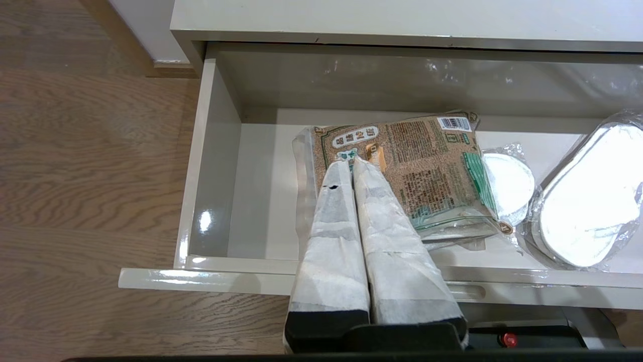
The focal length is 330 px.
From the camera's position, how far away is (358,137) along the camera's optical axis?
1.745 ft

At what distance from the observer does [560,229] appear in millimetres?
485

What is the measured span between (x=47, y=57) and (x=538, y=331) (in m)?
1.60

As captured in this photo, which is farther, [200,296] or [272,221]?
[200,296]

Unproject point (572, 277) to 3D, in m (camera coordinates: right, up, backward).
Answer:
(0.283, -0.103, -0.367)

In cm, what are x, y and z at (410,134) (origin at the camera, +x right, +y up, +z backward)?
(13.9, 8.0, -51.3)

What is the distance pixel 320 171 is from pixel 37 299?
93.1cm

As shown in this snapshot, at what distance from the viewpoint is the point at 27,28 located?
114.8cm

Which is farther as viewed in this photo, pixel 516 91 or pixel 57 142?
pixel 57 142

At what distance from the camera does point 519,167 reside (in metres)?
0.52

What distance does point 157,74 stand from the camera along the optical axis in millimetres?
1059

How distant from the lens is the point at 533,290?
0.35 m

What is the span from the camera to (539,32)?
378 millimetres

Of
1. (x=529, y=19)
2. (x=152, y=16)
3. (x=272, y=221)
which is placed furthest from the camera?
(x=152, y=16)

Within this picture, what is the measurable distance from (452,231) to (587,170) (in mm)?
259

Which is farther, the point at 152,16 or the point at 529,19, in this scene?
the point at 152,16

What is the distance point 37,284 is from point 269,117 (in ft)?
2.85

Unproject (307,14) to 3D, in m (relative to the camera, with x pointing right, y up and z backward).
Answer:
(-0.016, 0.202, -0.387)

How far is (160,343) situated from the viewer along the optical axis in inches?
34.17

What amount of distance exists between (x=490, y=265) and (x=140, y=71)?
45.27 inches

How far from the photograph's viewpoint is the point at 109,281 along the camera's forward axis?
0.90 meters

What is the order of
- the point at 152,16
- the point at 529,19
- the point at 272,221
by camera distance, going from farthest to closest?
the point at 152,16 → the point at 272,221 → the point at 529,19

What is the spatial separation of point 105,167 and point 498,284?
107.1 centimetres
